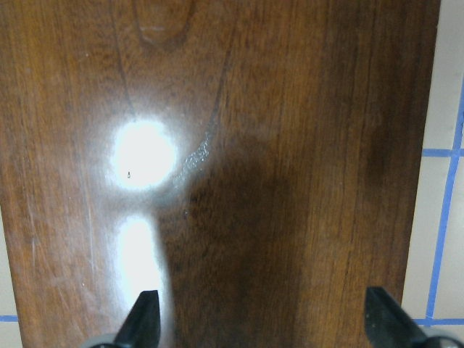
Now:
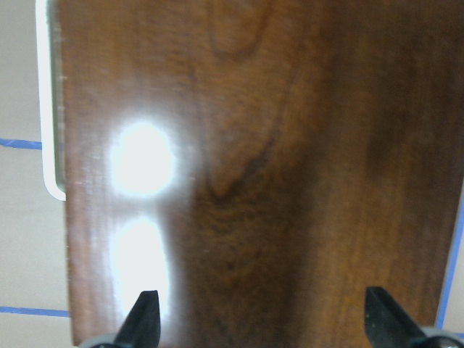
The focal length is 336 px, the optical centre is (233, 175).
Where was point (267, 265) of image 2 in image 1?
[219, 265]
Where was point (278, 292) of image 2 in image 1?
[233, 292]
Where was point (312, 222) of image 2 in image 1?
[262, 218]
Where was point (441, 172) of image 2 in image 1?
[396, 157]
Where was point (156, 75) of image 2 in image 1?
[83, 71]
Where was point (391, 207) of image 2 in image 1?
[344, 197]
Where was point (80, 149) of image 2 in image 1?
[12, 154]
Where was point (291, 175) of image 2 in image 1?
[235, 169]
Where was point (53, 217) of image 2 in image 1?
hidden
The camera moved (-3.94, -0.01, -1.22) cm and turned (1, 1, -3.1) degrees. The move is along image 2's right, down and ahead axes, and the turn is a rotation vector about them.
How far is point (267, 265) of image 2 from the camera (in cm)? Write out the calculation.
In image 1: (219, 265)
Lens distortion: small
Without the rotation = (219, 265) rotated by (-1, -1, 3.1) degrees = (208, 270)
Disparity in x = 208 - 267 = -59 px
Pixels from centre = 208 - 233 = -25 px
Depth = (focal length × move right - pixels from centre × move ahead) / disparity = (336 × (-3.94) - (-25) × (-1.22)) / (-59) = (-1323.84 - 30.5) / (-59) = -1354.34 / (-59) = 23.0 cm
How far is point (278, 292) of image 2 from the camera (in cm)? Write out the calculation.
In image 1: (233, 292)
Lens distortion: small
Without the rotation = (233, 292) rotated by (-1, -1, 3.1) degrees = (221, 298)
Disparity in x = 221 - 278 = -57 px
Pixels from centre = 221 - 233 = -12 px
Depth = (focal length × move right - pixels from centre × move ahead) / disparity = (336 × (-3.94) - (-12) × (-1.22)) / (-57) = (-1323.84 - 14.64) / (-57) = -1338.48 / (-57) = 23.5 cm
